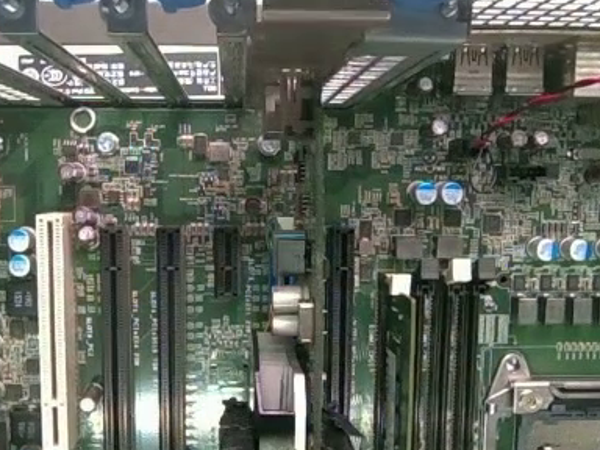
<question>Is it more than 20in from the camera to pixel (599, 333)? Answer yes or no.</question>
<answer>no</answer>
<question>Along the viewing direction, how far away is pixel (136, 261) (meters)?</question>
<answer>That's 0.222m.</answer>
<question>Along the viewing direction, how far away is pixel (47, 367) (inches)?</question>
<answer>Approximately 8.2in.</answer>
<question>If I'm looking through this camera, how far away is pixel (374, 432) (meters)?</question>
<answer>Somewhere near 0.233m.</answer>
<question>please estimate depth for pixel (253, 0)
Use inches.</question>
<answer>Around 4.5in.</answer>
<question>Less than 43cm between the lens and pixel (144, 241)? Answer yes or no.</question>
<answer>yes</answer>
